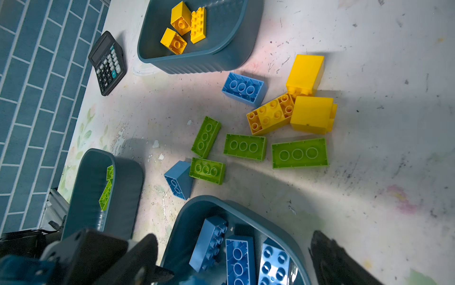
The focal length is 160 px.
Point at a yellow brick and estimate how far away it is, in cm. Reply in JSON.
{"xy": [315, 110], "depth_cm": 17.9}
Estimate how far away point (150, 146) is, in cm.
35.8
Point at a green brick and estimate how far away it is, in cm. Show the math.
Position in the image: (211, 126)
Opposite edges: (198, 155), (214, 119)
Size in the image = √((214 - 198)² + (155 - 119)²) = 39 px
True size ≈ 6.4 cm
Distance = focal length · true size / size in the image = 160 · 6.4 / 39 = 26.3 cm
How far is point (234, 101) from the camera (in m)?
0.27
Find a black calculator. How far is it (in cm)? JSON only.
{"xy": [106, 54], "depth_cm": 49.7}
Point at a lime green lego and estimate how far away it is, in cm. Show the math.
Position in the image: (301, 153)
Opposite edges: (299, 141), (300, 166)
Size in the image = √((300 - 299)² + (166 - 141)²) = 25 px
True size ≈ 3.0 cm
Distance = focal length · true size / size in the image = 160 · 3.0 / 25 = 19.2 cm
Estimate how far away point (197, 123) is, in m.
0.30
